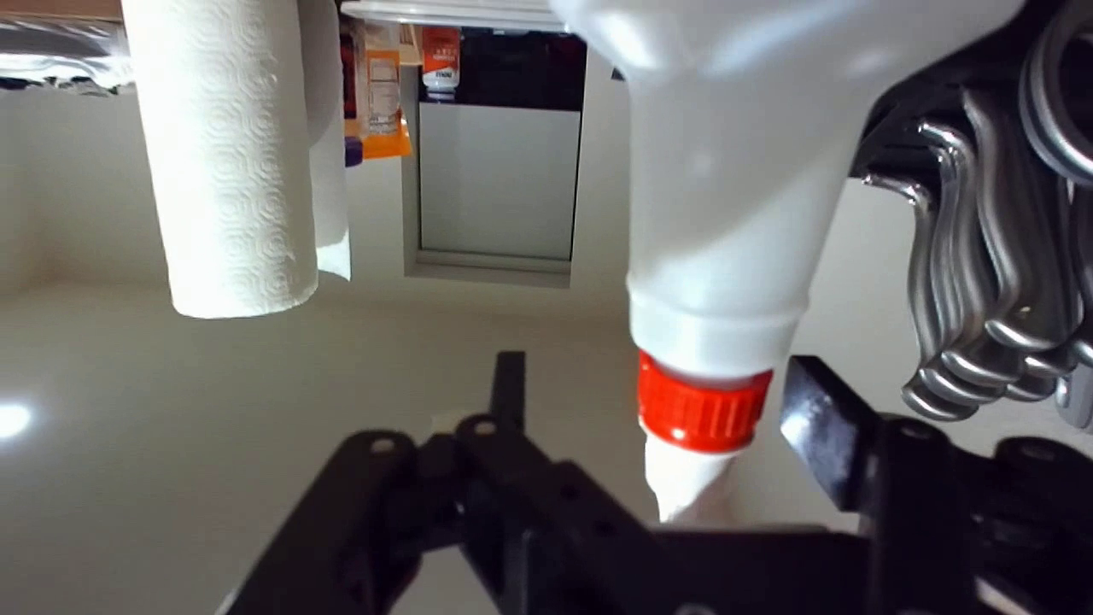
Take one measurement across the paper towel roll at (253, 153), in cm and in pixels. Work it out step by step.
Physical size ≈ 17.8 cm
Endpoints: (148, 161), (342, 148)
Apparent size = √((342 − 148)² + (161 − 148)²) = 194 px
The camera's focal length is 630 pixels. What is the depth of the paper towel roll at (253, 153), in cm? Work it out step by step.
Distance from the camera = focal length × physical size ÷ apparent size = 630 × 17.8 ÷ 194 = 57.8 cm
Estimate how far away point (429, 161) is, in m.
4.60
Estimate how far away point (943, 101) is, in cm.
29.2
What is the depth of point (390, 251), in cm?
469.2
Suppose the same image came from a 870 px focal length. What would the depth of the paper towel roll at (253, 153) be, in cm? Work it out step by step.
Distance from the camera = focal length × physical size ÷ apparent size = 870 × 17.8 ÷ 194 = 79.8 cm
